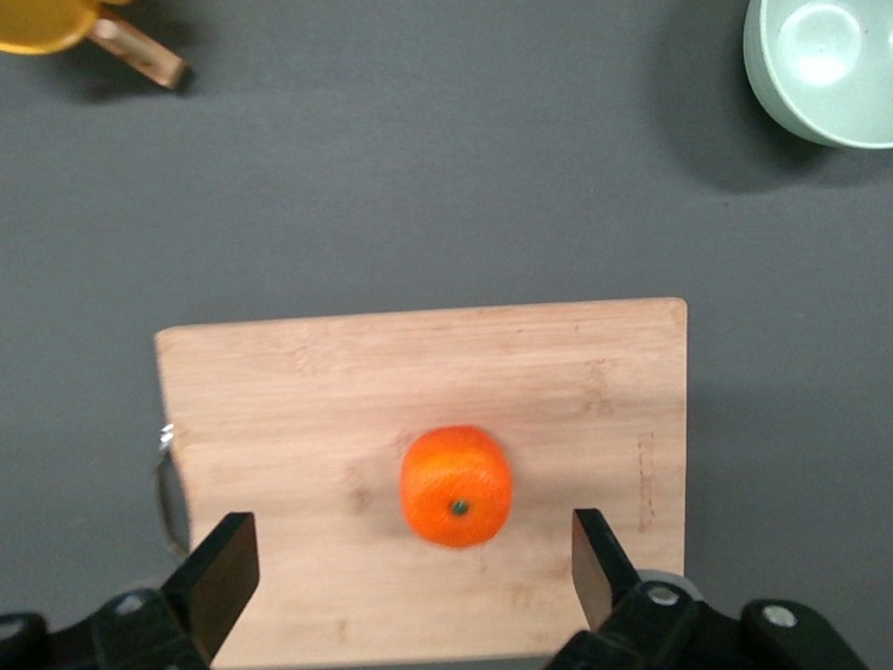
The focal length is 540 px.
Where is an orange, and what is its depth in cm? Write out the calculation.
Location: (454, 475)
Edge pixels: (456, 426), (456, 546)
Apparent size = 546 - 426 = 120 px
Physical size ≈ 6.9 cm
Distance = focal length × physical size / apparent size = 540 × 6.9 / 120 = 31.1 cm
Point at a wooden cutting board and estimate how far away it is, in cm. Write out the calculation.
Location: (296, 415)
Edge pixels: (185, 498), (684, 472)
Apparent size = √((684 - 185)² + (498 - 472)²) = 500 px
Physical size ≈ 32.7 cm
Distance = focal length × physical size / apparent size = 540 × 32.7 / 500 = 35.3 cm
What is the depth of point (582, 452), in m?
0.35
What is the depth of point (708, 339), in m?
0.35
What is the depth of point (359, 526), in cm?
35.7
